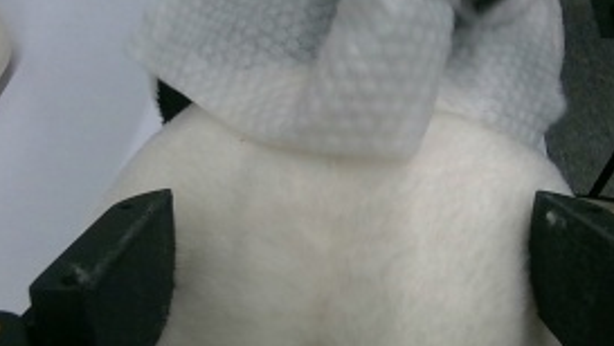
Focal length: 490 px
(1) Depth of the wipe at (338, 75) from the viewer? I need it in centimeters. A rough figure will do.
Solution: 11 centimeters
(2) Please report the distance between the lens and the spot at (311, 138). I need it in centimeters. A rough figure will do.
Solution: 11 centimeters
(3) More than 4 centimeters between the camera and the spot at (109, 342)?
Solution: Yes
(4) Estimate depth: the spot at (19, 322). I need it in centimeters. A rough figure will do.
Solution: 6 centimeters
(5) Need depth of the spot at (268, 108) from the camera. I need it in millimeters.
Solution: 117 millimeters
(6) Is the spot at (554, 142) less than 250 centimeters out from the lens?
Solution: Yes
